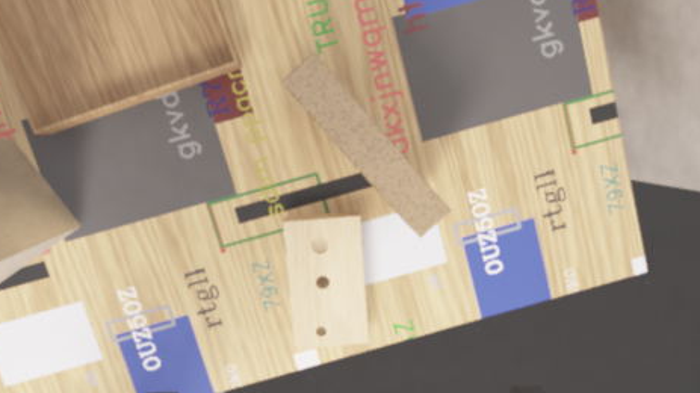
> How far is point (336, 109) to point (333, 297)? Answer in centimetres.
15
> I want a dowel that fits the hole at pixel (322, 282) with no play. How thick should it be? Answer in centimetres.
1
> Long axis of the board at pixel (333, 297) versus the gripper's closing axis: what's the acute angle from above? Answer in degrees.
87
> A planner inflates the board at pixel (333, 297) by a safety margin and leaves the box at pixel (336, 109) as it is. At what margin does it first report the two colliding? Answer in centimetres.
2
